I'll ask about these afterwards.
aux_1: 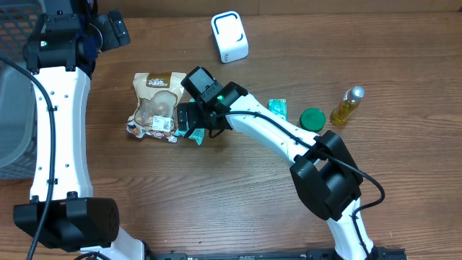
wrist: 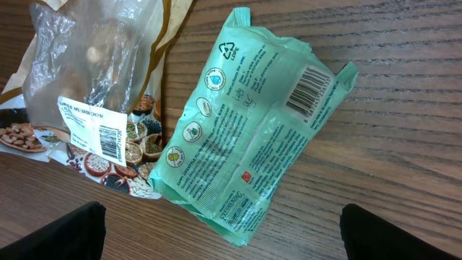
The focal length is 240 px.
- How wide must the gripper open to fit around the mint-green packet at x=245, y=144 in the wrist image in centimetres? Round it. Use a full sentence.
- The real-world width of the mint-green packet at x=245, y=144 in the wrist image is close to 7 cm.
